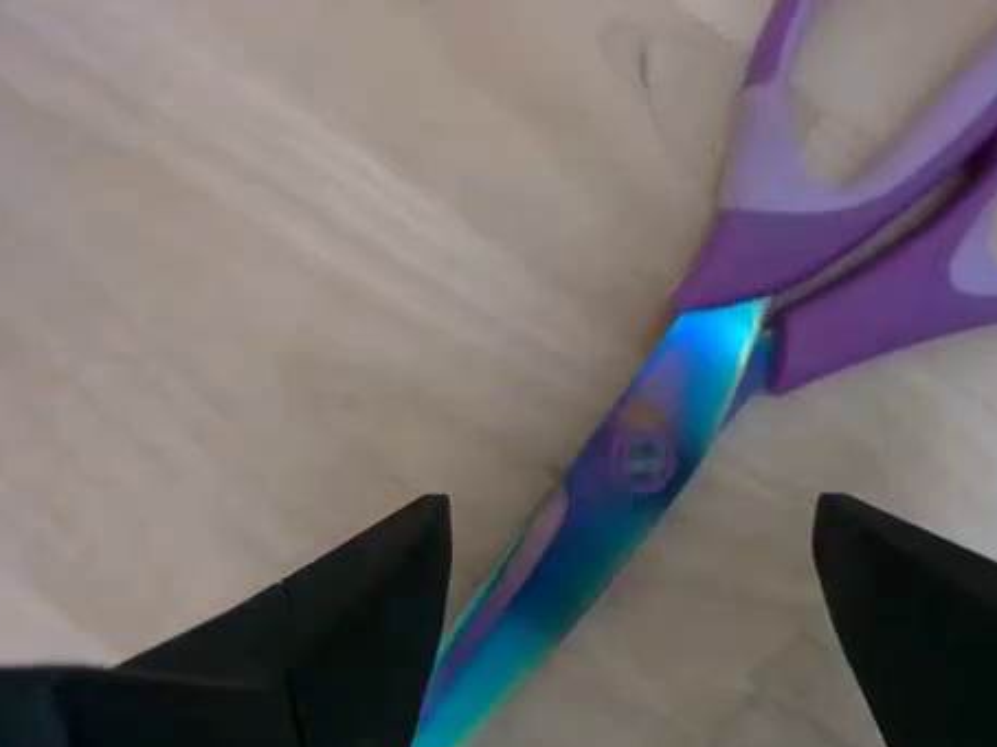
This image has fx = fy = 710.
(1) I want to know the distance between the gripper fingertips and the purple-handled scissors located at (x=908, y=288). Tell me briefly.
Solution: About 2 inches.
